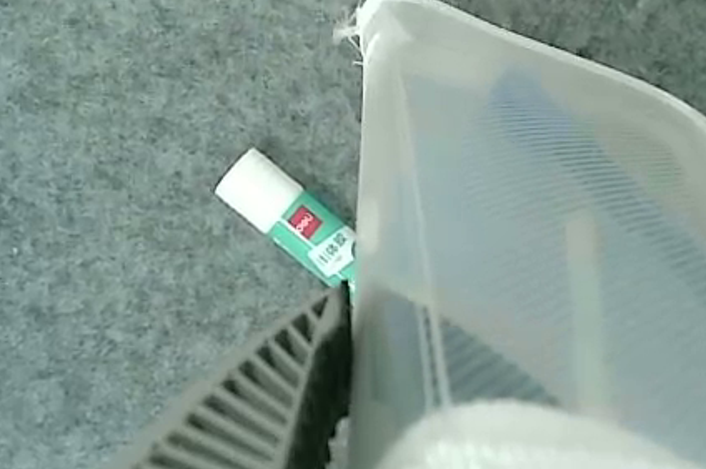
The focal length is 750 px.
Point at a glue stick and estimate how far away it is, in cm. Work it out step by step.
Position in the image: (255, 187)
Edge pixels: (278, 244), (315, 199)
Apparent size = sqrt((315 - 278)^2 + (244 - 199)^2) = 58 px
True size: about 1.9 cm
Depth = focal length * true size / apparent size = 750 * 1.9 / 58 = 24.6 cm
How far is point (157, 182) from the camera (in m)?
0.250
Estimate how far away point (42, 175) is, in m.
0.246
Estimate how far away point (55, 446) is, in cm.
25.1
